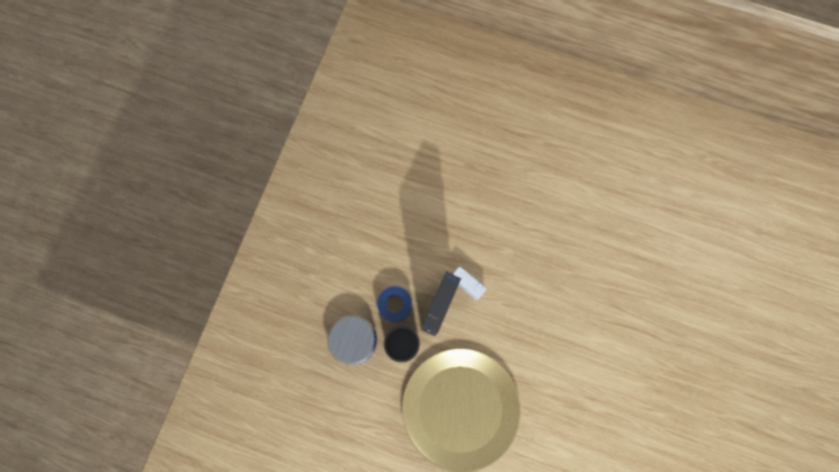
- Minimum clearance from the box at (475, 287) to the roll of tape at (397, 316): 7.9 cm
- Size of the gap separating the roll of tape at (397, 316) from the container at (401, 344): 1.1 cm
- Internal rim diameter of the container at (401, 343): 5.1 cm
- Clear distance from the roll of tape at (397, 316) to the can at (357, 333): 2.3 cm
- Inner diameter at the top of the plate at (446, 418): 20.0 cm
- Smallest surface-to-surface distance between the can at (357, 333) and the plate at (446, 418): 7.7 cm
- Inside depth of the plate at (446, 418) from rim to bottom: 1.1 cm
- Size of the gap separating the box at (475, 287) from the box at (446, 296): 1.1 cm
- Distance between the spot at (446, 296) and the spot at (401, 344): 18.4 cm
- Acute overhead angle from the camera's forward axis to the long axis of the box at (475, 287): 52 degrees
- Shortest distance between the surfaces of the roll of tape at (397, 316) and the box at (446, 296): 3.0 cm
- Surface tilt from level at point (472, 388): 0 degrees
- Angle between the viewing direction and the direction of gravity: 12 degrees
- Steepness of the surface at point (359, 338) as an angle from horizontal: 0 degrees
